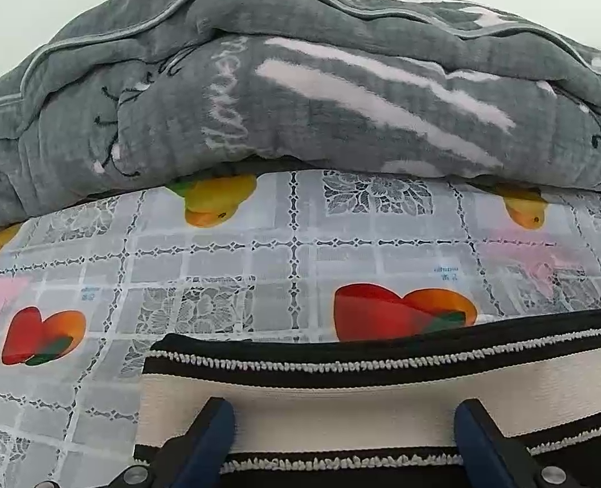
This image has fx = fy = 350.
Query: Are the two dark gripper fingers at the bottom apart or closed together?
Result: They are apart, with a wide gap between them.
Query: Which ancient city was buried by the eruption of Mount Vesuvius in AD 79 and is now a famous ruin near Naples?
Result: Pompeii
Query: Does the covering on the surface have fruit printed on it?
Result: Yes, it has colourful fruit printed on it.
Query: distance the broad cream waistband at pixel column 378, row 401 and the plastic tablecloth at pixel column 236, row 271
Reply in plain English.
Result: About 12.8 cm, straight-line.
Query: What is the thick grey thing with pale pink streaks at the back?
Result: A quilted blanket
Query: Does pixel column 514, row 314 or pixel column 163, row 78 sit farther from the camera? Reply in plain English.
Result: Pixel column 163, row 78 lies farther out.
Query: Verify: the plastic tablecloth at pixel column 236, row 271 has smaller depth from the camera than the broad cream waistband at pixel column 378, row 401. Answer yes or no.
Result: No
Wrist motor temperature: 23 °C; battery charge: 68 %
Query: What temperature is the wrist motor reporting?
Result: 23 °C
